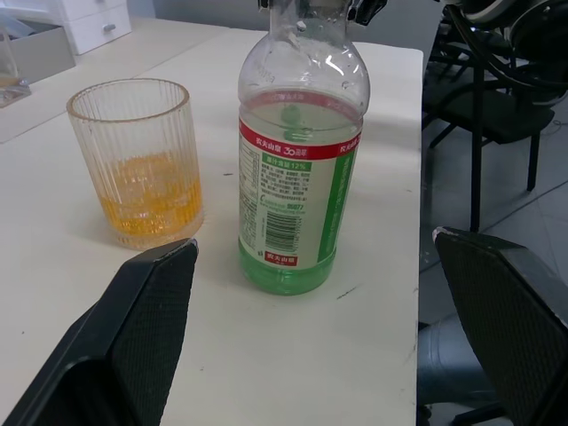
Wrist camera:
extra depth of the surface at [270, 282] over the surface at [373, 373]: 3.2cm
depth at the yellow-orange liquid: 21.9cm
